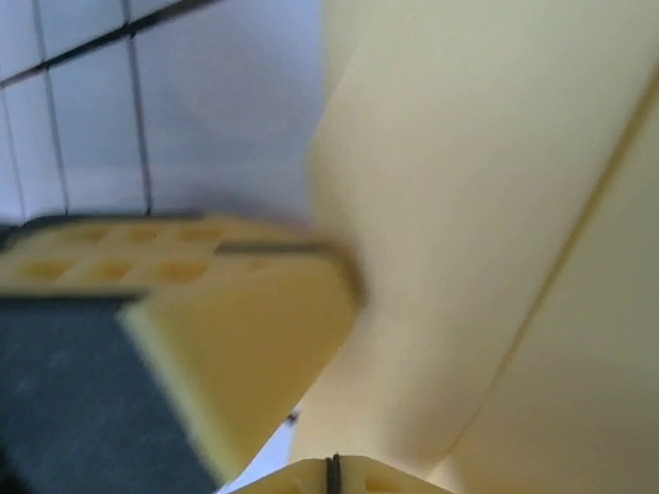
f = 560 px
In camera coordinates, the spot at [11, 268] has a depth of 9.8 cm.
From the viewpoint, the spot at [38, 146] is farther than the spot at [110, 171] by approximately 7.5 cm.
From the lens, the spot at [192, 244] is about 11.0 cm away.
Relative to the camera, the spot at [572, 304] sits at a depth of 7.5 cm.
The spot at [580, 3] appears at a camera distance of 6.9 cm.
The distance from the camera to the spot at [538, 410] is 8.2 cm.
